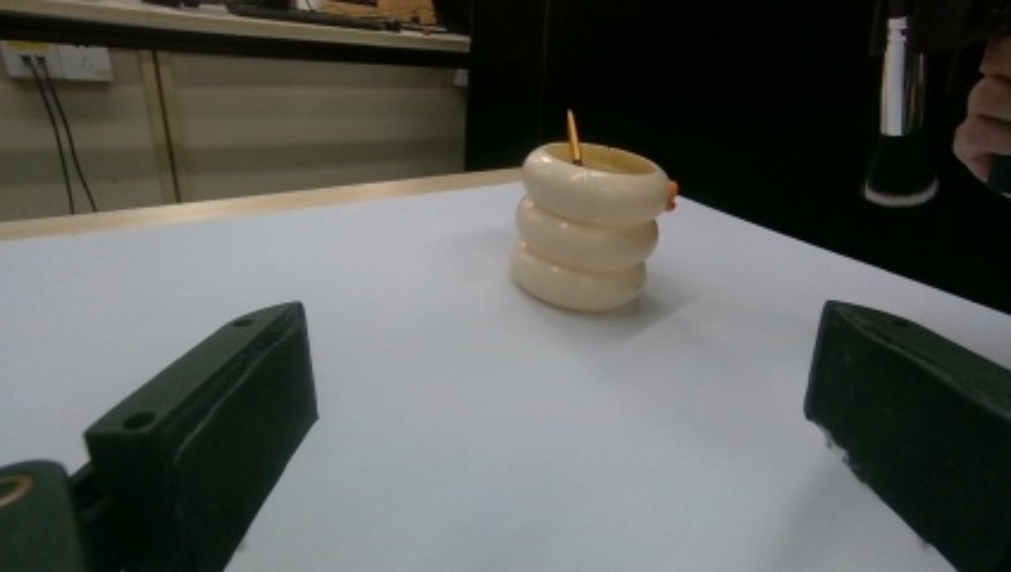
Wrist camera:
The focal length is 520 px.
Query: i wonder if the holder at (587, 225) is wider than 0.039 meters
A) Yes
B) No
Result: A
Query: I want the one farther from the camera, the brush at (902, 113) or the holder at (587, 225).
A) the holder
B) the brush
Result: A
